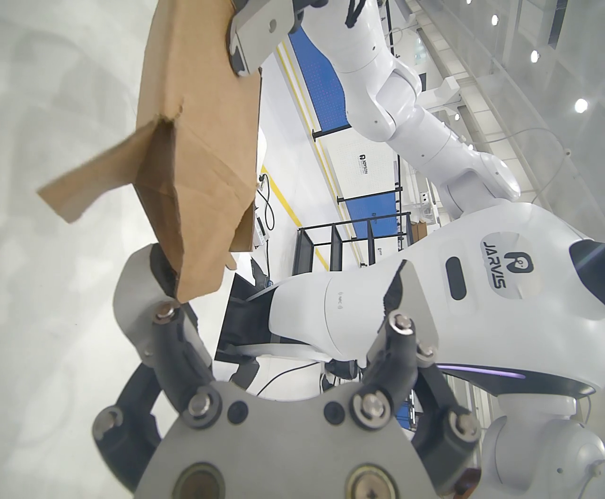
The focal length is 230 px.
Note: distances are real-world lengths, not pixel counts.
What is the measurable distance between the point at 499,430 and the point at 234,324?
665mm

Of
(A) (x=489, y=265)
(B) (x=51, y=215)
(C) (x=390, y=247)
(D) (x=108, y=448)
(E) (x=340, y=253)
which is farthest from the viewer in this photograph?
(C) (x=390, y=247)

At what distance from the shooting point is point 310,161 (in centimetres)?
296.5

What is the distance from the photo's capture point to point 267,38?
0.344ft

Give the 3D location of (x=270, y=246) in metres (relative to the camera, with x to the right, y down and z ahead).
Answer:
(-0.151, -0.053, 1.848)

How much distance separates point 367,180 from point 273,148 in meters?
2.105

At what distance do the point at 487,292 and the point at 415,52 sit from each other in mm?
6511

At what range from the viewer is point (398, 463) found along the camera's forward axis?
0.155 ft

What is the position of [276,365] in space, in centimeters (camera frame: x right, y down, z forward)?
(-10.1, 87.4, 175.9)

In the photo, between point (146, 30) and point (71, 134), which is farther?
point (146, 30)

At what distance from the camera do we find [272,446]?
50 mm

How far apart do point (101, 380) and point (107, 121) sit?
1.008ft

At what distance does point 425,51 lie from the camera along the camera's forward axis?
445.6 centimetres

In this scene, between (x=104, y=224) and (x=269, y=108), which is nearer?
(x=104, y=224)

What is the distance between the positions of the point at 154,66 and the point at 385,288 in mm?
452

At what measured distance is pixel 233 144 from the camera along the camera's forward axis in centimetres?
10.2

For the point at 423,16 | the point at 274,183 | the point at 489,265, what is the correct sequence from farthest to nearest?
the point at 423,16
the point at 274,183
the point at 489,265

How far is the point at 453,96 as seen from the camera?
4.304m

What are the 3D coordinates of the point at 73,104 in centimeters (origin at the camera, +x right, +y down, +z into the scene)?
(-24.1, -16.7, 23.0)

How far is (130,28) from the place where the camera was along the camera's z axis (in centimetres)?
29.2

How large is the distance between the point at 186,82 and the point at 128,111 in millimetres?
319

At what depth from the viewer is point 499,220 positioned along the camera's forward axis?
13.00 inches

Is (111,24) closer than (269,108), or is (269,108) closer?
(111,24)
